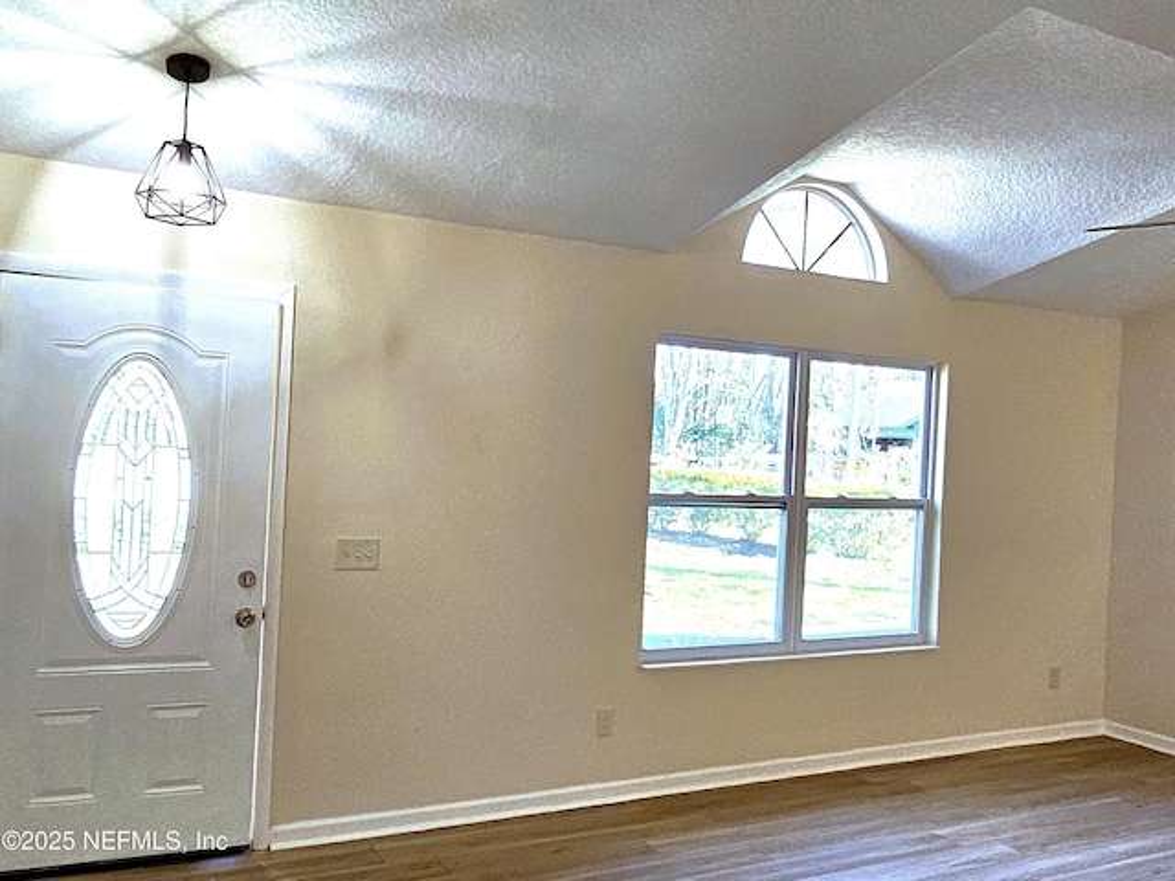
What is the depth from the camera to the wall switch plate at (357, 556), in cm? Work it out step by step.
Opposite edges: (334, 554), (380, 554)
Physical size across the line of sight ≈ 17.0 cm
Apparent size = 380 − 334 = 46 px
Focal length ≈ 940 px
Distance from the camera = focal length × physical size ÷ apparent size = 940 × 17.0 ÷ 46 = 347.4 cm
